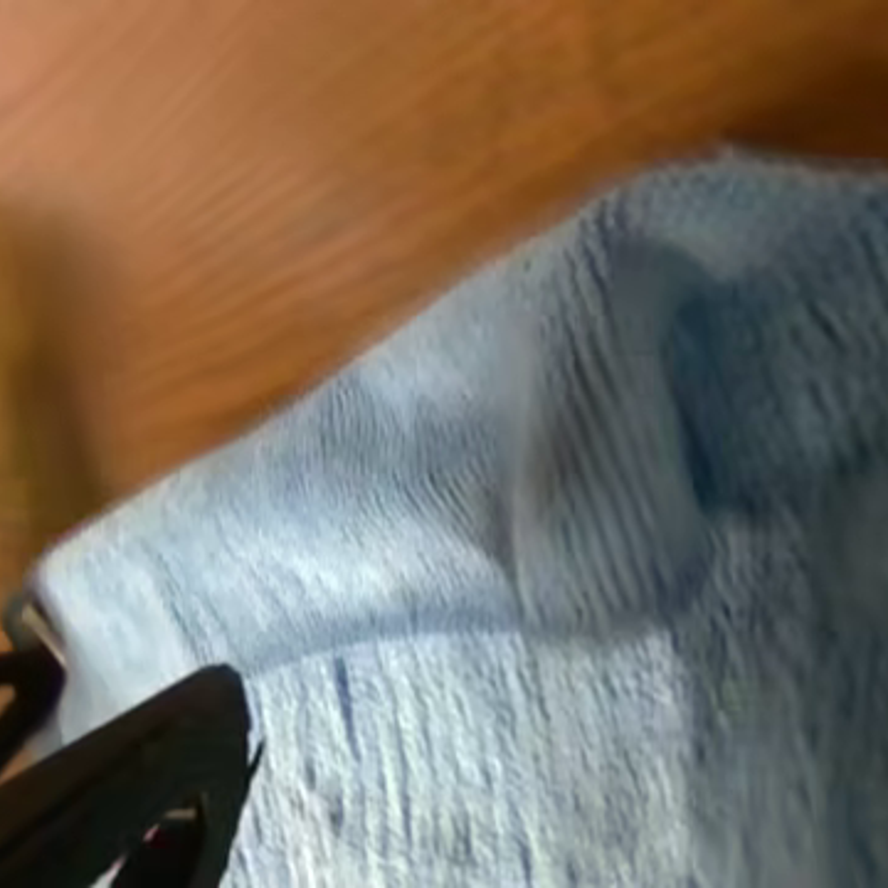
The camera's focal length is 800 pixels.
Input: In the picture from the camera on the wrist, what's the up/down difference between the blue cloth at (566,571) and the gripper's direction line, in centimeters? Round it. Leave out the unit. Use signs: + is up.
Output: 2
